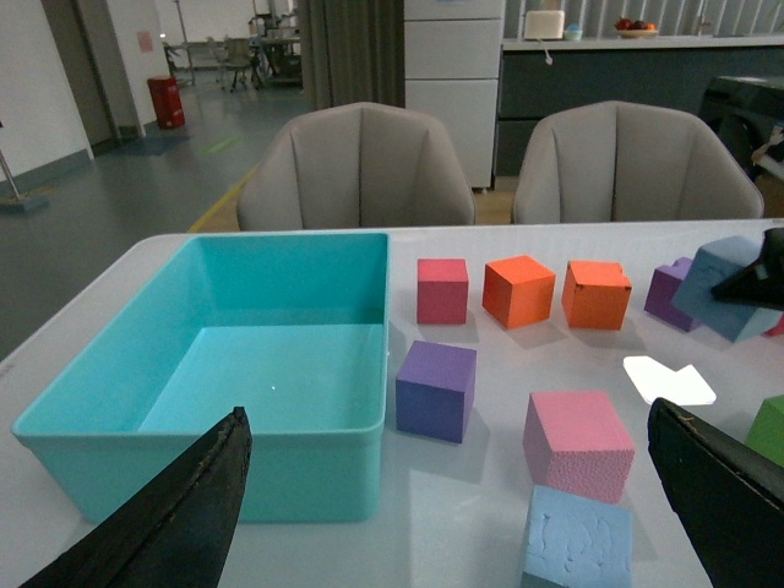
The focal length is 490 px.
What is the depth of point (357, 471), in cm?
31.6
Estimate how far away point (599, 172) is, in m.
1.037
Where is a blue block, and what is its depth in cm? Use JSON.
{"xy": [578, 538], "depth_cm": 27.5}
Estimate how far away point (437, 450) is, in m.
0.414
